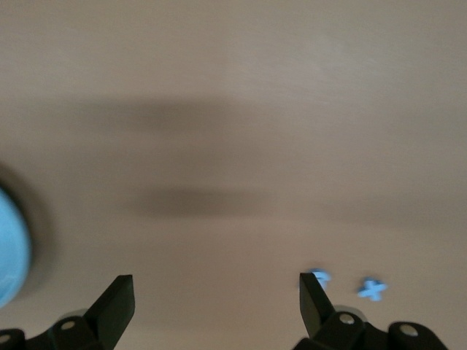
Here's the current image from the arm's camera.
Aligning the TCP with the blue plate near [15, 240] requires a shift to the left.
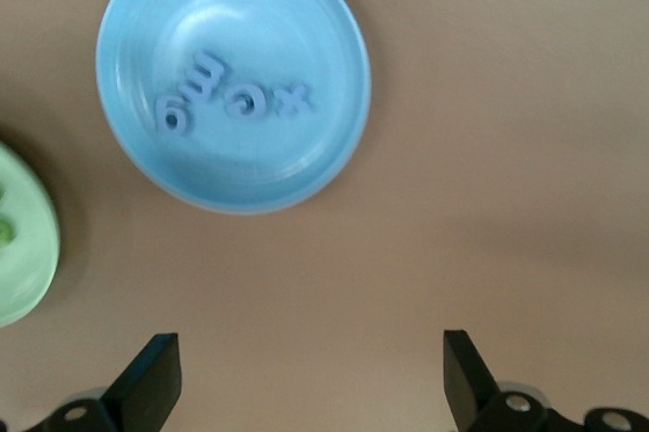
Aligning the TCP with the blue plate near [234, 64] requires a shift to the left.
